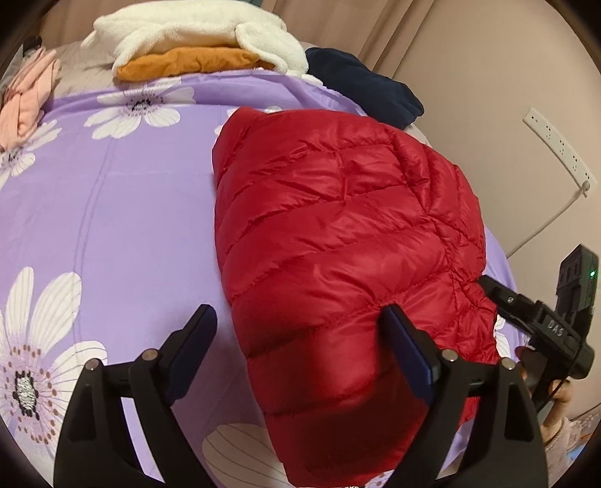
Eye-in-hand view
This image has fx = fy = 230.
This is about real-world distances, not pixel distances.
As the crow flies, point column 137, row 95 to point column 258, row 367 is 54 cm.
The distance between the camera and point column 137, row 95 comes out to 31 cm.
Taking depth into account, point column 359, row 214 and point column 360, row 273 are 3 cm apart.
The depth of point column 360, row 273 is 10 cm.
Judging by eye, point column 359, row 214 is 12 cm from the camera.
